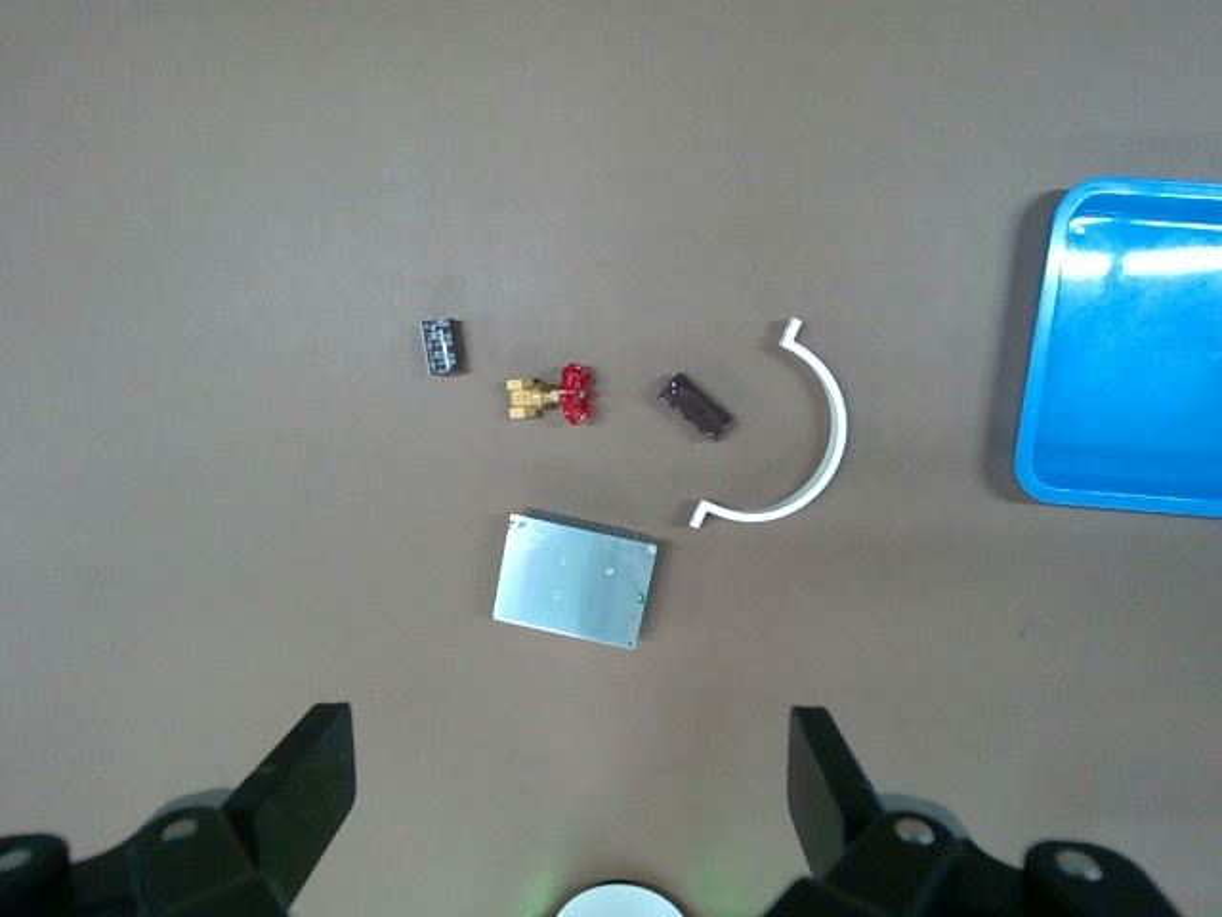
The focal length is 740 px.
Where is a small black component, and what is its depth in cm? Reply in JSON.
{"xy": [697, 409], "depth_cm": 63.4}
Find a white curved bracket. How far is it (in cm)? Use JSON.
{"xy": [837, 434], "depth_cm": 63.2}
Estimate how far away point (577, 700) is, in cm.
70.4
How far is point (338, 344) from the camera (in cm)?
66.6
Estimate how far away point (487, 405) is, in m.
0.666
